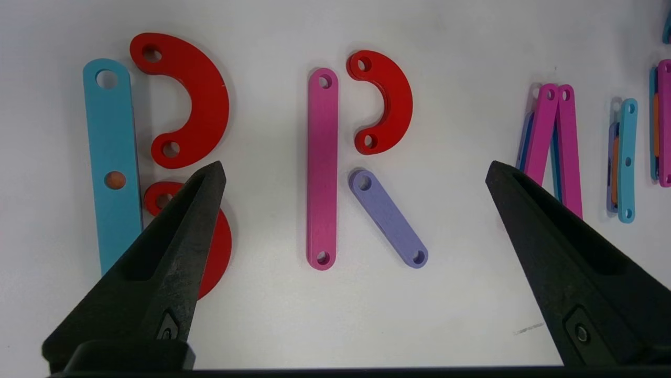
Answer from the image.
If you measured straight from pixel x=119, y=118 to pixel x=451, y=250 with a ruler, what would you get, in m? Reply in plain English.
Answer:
They're about 0.240m apart.
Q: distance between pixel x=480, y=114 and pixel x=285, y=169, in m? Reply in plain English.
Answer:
Straight line: 0.165m.
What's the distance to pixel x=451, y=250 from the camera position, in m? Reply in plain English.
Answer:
It's 0.267m away.
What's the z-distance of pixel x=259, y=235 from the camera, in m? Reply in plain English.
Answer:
I'd estimate 0.212m.
